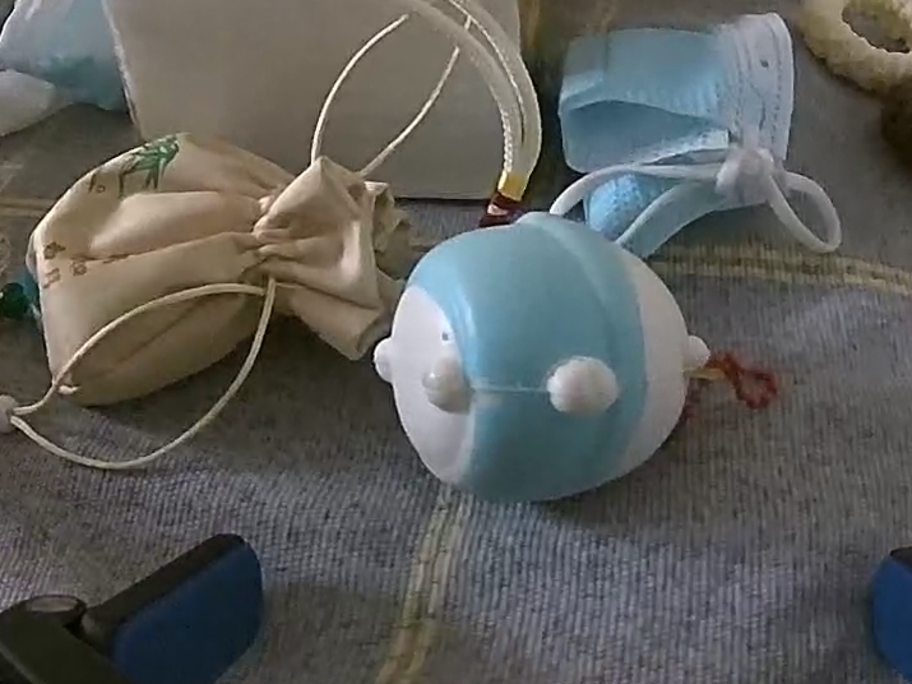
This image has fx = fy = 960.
[request] For a loop over y counting down from height-1 in top-left-origin pixel coordinates, which is reached first, the cream drawstring pouch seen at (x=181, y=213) or the blue-and-white round toy? Answer in JSON.
[reply] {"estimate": "the blue-and-white round toy"}
[request] Does the cream drawstring pouch come before or after the image centre in a left-to-right scan? Answer in JSON.
[reply] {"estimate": "before"}
[request] Suppose the frame gets spun around a half turn. Would the cream drawstring pouch then be to the left or right of the blue-and-white round toy? Answer in JSON.
[reply] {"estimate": "right"}
